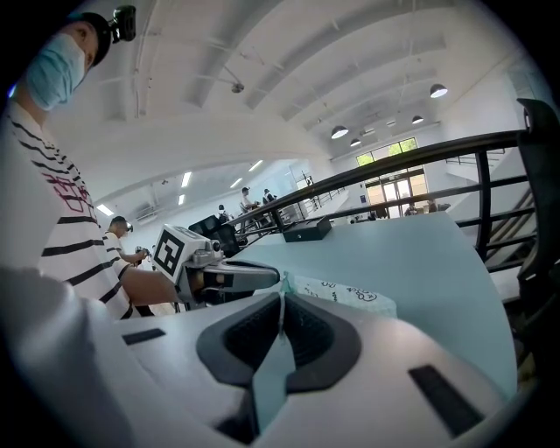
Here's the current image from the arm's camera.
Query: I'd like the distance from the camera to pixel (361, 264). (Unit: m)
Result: 0.35 m
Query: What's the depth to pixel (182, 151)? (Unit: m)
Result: 2.24 m
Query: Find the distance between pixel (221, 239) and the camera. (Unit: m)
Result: 1.32 m
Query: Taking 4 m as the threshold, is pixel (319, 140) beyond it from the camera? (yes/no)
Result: yes
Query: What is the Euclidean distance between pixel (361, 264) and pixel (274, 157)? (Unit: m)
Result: 4.42 m
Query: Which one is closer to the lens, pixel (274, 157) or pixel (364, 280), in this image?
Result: pixel (364, 280)
